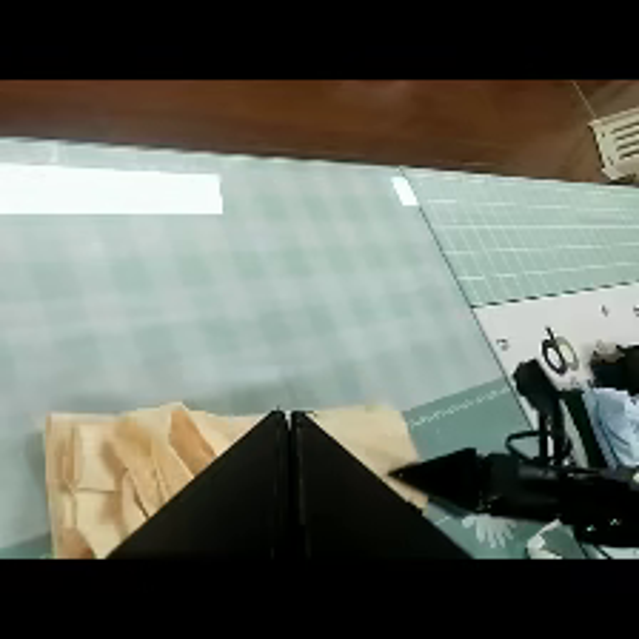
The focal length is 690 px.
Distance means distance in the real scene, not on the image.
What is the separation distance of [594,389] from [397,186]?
1.469 ft

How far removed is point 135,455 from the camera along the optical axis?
22.92 inches

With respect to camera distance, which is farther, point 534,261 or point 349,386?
point 534,261

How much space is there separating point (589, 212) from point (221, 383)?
1151 millimetres

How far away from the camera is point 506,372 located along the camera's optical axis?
101.4cm

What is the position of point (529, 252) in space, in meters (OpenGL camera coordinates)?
(0.421, 0.143, -1.247)

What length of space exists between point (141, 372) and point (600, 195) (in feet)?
4.438

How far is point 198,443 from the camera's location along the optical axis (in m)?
0.619

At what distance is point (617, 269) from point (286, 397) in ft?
3.406

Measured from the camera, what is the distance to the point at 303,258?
33.45 inches

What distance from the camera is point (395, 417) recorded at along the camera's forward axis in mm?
778

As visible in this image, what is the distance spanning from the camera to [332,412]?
74.1 cm

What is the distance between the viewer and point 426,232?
1.059 meters

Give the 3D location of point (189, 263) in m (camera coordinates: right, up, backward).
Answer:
(-0.115, 0.071, -0.729)

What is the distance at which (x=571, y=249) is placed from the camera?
137.1 cm

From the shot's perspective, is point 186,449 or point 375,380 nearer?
point 186,449

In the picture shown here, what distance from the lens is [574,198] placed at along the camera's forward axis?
59.36 inches

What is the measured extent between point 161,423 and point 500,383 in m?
0.562

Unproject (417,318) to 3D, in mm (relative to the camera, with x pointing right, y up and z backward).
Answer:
(164, 17, -940)

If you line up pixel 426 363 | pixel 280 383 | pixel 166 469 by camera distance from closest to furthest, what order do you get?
pixel 166 469, pixel 280 383, pixel 426 363

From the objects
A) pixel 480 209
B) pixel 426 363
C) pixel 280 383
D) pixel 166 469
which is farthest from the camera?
pixel 480 209

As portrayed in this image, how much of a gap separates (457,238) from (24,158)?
69.0 centimetres

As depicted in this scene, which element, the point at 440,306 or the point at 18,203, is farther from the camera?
the point at 440,306
